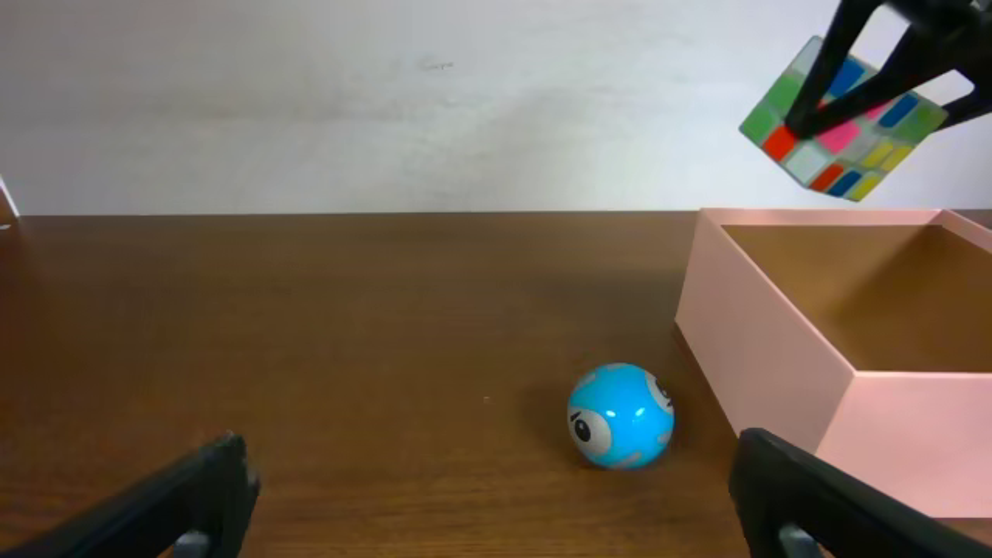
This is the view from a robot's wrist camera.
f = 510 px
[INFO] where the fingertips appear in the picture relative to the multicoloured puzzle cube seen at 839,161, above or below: Below
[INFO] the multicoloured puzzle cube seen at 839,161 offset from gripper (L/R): Right 0.172 metres
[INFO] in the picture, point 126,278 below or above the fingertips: Above
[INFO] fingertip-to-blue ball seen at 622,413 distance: 0.185 metres
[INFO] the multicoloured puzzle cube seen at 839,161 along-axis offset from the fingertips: 0.181 metres
